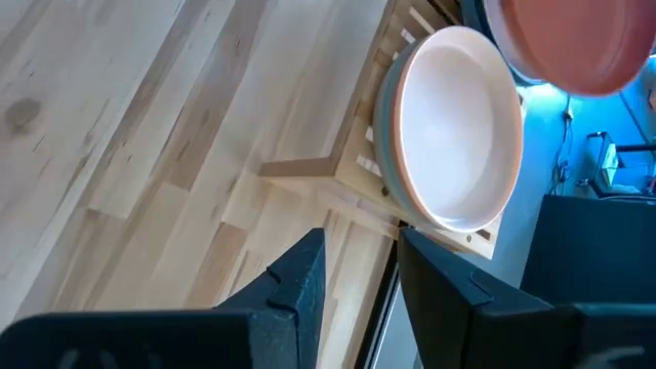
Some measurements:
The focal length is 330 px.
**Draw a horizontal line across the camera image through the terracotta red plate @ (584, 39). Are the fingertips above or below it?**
below

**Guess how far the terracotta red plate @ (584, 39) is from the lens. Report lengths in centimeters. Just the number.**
31.2

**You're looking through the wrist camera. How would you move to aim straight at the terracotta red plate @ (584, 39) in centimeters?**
22.6 to the right, 7.5 up

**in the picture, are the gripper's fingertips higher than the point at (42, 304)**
yes

